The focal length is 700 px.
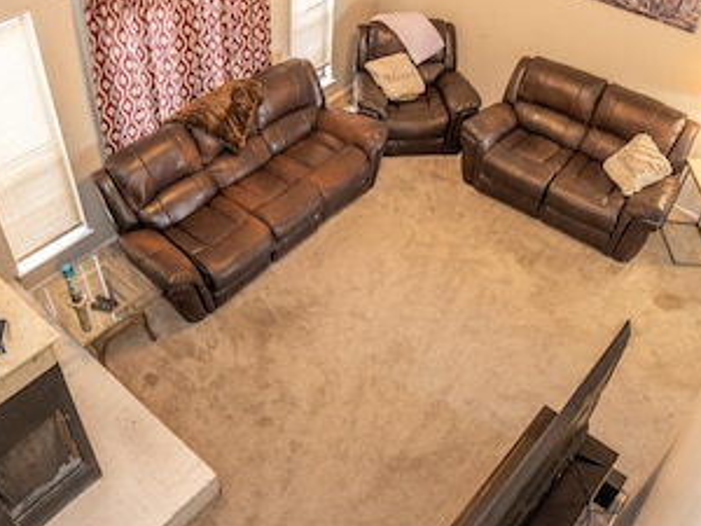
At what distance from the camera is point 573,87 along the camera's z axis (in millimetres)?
5910

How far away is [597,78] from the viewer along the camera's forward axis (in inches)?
233

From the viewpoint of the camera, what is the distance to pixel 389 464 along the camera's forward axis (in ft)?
14.6

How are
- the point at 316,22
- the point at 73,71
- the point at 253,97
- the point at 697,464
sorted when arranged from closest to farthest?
the point at 697,464 → the point at 73,71 → the point at 253,97 → the point at 316,22

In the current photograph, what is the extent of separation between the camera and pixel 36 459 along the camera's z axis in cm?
355

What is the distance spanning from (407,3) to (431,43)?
675 mm

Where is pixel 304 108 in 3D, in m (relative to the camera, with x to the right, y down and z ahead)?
(-0.41, -1.37, 6.04)

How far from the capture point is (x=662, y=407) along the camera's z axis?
188 inches

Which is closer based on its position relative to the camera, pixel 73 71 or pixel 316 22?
pixel 73 71

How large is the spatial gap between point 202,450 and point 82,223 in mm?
2034

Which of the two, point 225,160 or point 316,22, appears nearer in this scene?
point 225,160

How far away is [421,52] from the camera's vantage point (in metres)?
6.44

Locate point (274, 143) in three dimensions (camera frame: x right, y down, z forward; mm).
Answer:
(-644, -1014, 5764)

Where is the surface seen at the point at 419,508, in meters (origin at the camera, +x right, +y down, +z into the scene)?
(0.39, 1.40, 4.25)

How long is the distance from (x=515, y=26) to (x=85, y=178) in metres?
3.97

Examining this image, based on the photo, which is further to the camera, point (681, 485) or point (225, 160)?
point (225, 160)

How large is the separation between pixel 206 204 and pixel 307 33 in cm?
218

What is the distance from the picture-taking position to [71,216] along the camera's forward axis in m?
5.21

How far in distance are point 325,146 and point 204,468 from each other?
2902 millimetres

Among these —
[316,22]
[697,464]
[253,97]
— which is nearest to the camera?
[697,464]

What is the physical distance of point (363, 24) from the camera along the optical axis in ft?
21.2

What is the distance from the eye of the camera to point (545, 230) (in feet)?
19.3

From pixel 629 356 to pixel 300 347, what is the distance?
229 centimetres
